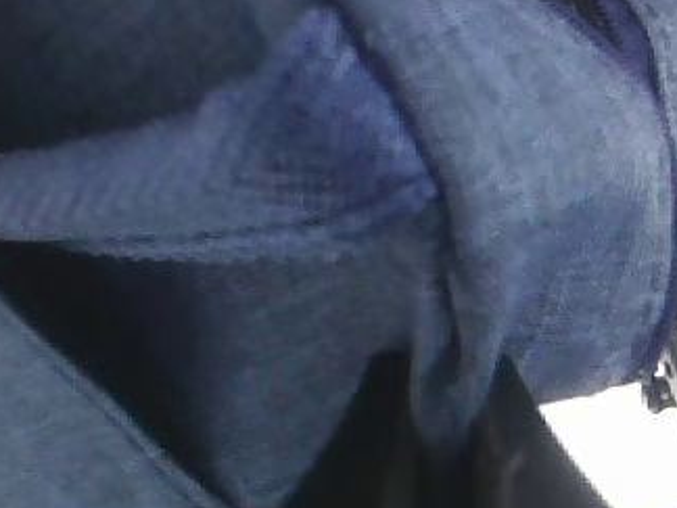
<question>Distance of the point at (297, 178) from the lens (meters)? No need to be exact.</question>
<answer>0.10 meters</answer>
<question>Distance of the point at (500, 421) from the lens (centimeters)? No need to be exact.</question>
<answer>10 centimeters</answer>
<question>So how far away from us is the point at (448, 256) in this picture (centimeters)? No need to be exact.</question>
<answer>10 centimeters</answer>
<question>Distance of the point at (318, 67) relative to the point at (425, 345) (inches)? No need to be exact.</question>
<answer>1 inch</answer>
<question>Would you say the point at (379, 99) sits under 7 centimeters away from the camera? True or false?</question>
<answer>false</answer>
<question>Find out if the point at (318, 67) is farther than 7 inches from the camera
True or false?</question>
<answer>false</answer>
